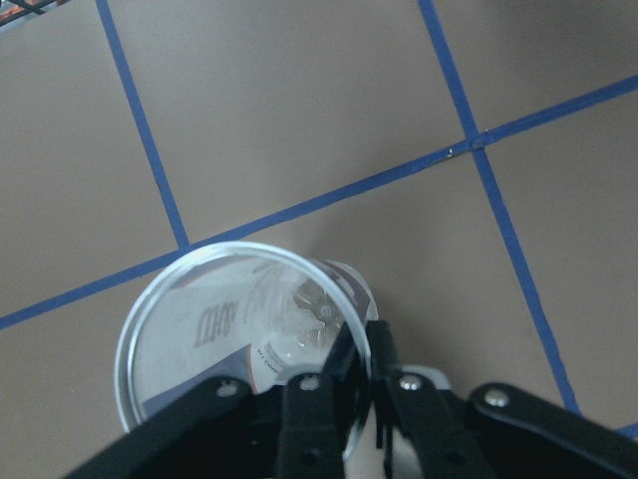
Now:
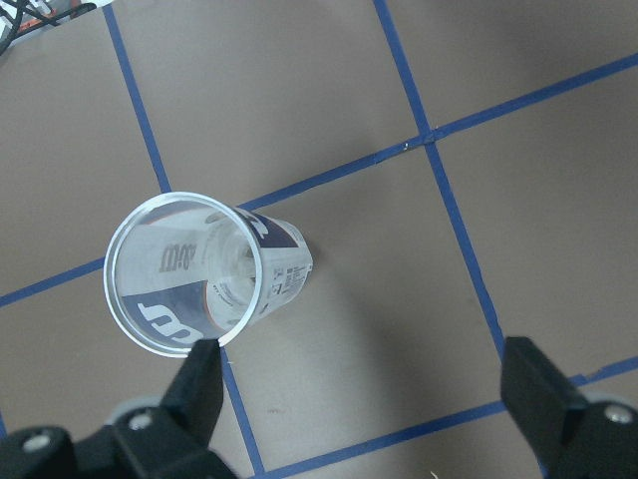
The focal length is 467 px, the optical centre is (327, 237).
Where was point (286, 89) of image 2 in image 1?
[309, 85]
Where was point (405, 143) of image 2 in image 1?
[449, 149]
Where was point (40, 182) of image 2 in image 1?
[27, 194]
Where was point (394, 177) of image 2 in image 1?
[436, 188]
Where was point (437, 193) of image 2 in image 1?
[486, 206]
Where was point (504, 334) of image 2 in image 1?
[567, 372]
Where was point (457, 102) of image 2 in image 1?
[510, 100]
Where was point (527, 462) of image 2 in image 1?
out of view
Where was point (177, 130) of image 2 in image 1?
[183, 133]
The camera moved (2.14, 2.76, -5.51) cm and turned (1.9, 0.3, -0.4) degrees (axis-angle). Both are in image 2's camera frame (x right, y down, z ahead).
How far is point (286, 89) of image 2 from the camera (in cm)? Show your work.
Match in image 1: (309, 85)
Lens distortion: small
With the camera's turn undone = (309, 85) rotated by (-1.9, -0.3, 0.4) degrees = (308, 102)
Parallax in x = 308 - 286 = 22 px
Pixels from centre = 308 - 327 = -19 px
Depth = (focal length * move right - pixels from centre * move ahead) / parallax = (467 * 2.14 - (-19) * (-5.51)) / 22 = (999.38 - 104.69) / 22 = 894.69 / 22 = 40.7 cm
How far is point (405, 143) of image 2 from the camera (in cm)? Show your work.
Match in image 1: (449, 149)
Lens distortion: small
With the camera's turn undone = (449, 149) rotated by (-1.9, -0.3, 0.4) degrees = (446, 166)
Parallax in x = 446 - 405 = 41 px
Pixels from centre = 446 - 327 = 119 px
Depth = (focal length * move right - pixels from centre * move ahead) / parallax = (467 * 2.14 - 119 * (-5.51)) / 41 = (999.38 - (-655.69)) / 41 = 1655.07 / 41 = 40.4 cm
